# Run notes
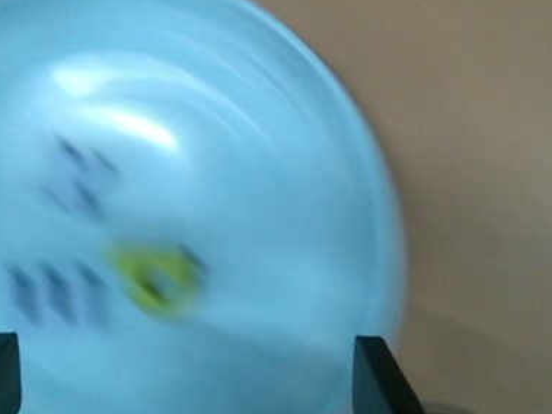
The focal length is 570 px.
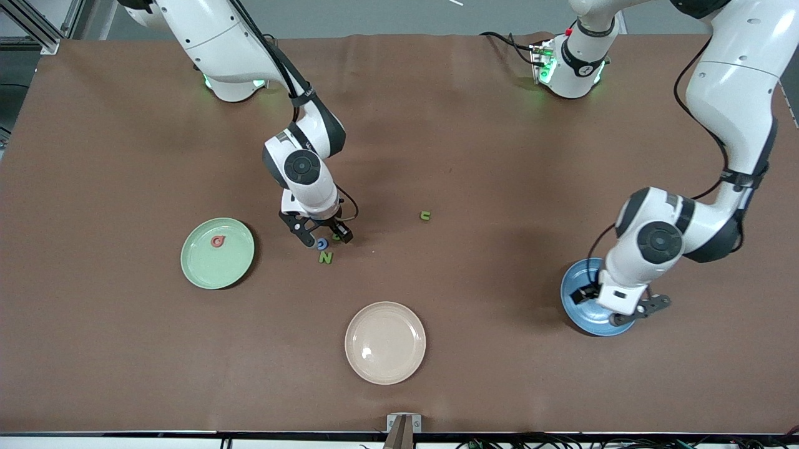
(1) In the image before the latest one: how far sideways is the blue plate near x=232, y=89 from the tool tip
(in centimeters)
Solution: right: 1.4 centimeters
